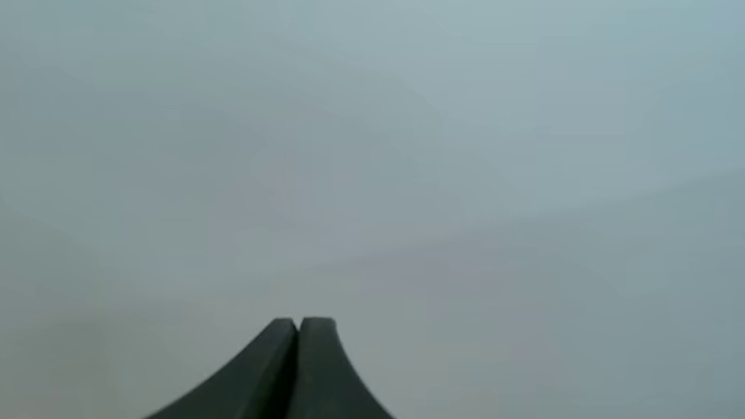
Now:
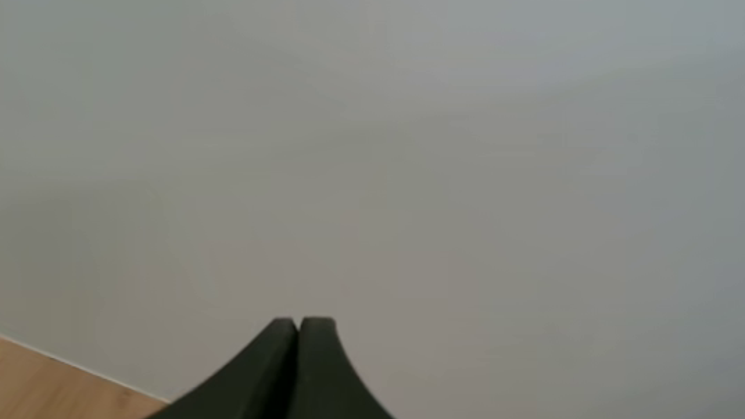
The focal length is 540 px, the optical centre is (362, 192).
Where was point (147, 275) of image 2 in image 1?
[154, 385]
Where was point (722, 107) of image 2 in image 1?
[620, 238]
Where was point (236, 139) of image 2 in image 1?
[225, 274]
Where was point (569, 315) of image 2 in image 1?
[521, 408]
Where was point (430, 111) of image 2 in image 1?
[383, 249]
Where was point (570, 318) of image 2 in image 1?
[523, 410]
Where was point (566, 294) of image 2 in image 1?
[516, 391]
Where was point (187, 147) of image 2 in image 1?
[185, 281]
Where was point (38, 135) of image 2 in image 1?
[59, 274]
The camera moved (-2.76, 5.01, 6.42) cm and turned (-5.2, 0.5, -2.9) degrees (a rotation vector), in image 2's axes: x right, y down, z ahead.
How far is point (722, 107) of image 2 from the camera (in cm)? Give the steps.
Match in image 1: (620, 238)
Lens distortion: small
Corrected for the turn = (620, 238) rotated by (5.2, -0.5, 2.9) degrees = (612, 202)
Disparity in x = 612 - 722 = -110 px
Pixels from centre = 612 - 362 = 250 px
Depth = (focal length * move right - pixels from centre * move ahead) / disparity = (540 * (-2.76) - 250 * 6.42) / (-110) = (-1490.4 - 1605) / (-110) = -3095.4 / (-110) = 28.1 cm
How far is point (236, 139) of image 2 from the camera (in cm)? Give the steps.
Match in image 1: (225, 274)
Lens distortion: small
Corrected for the turn = (225, 274) rotated by (5.2, -0.5, 2.9) degrees = (219, 217)
Disparity in y = 217 - 139 = 78 px
Pixels from centre = 217 - 192 = 25 px
Depth = (focal length * move down - pixels from centre * move ahead) / disparity = (540 * 5.01 - 25 * 6.42) / 78 = (2705.4 - 160.5) / 78 = 2544.9 / 78 = 32.6 cm
